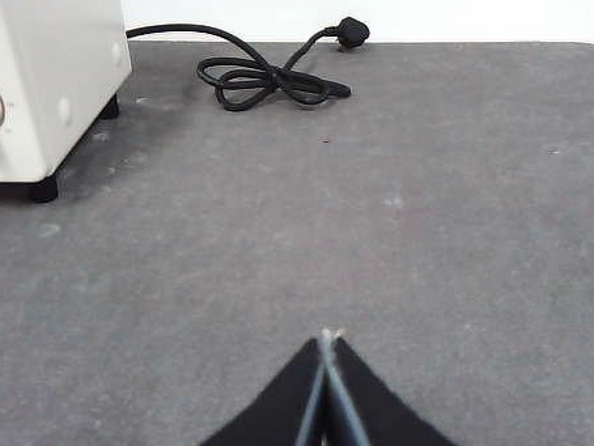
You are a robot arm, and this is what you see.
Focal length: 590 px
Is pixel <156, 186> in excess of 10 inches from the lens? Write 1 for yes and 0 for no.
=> 1
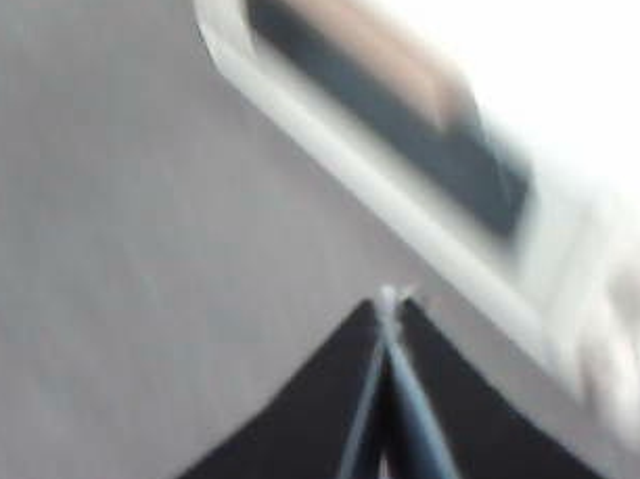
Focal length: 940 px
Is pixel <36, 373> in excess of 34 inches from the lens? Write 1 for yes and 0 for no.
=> 0
